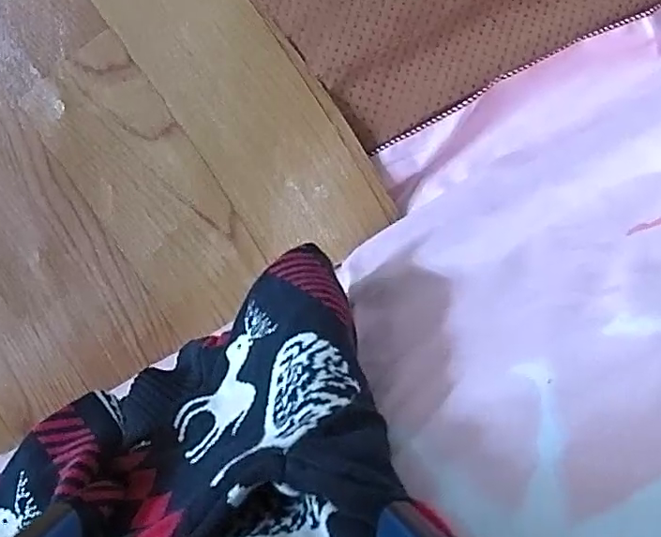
**Question:** If I drew a straight line from the surface at (157, 302) to the surface at (312, 208), how long would it be? Reply in plain English.
**Answer:** The straight-line distance between the surface at (157, 302) and the surface at (312, 208) is 14.8 centimetres.

**Question:** Report the point-to-point distance between the surface at (536, 10) and the surface at (484, 88). Reply in plain English.
**Answer:** The surface at (536, 10) and the surface at (484, 88) sit about 6.4 centimetres from each other.

**Question:** From the camera, how far is the surface at (16, 216)? Reply in plain English.
**Answer:** The distance from the camera to the surface at (16, 216) is 52.4 centimetres.

**Question:** Tell me how far into the scene the surface at (536, 10) sits, measured from the camera. Reply in plain English.
**Answer:** Seen from the camera, the surface at (536, 10) lies at a depth of 41.8 centimetres.

**Question:** Need to know if the surface at (157, 302) is further from the camera than the surface at (237, 90).
**Answer:** yep

**Question:** I need the actual distance from the surface at (16, 216) to the surface at (0, 226), not the on-screen one. Reply in plain English.
**Answer:** The distance of the surface at (16, 216) from the surface at (0, 226) is about 1.9 centimetres.

**Question:** What's the distance to the surface at (484, 88) from the camera position? Reply in plain English.
**Answer:** The distance from the camera to the surface at (484, 88) is 43.7 centimetres.

**Question:** From where this photo was taken, how far away is the surface at (312, 208)? Reply in plain English.
**Answer:** The estimated depth of the surface at (312, 208) from the camera is 48.0 centimetres.

